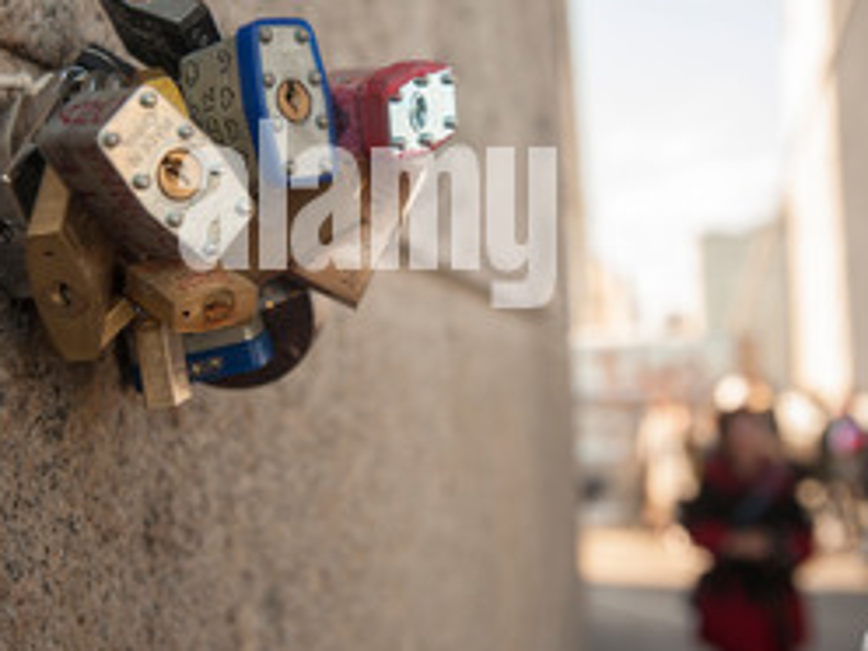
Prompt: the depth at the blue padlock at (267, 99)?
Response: The blue padlock at (267, 99) sits about 41.8 centimetres away.

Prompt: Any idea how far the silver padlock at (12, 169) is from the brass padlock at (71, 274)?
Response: Roughly 3.2 centimetres.

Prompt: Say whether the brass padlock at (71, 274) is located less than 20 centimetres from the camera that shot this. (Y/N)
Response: N

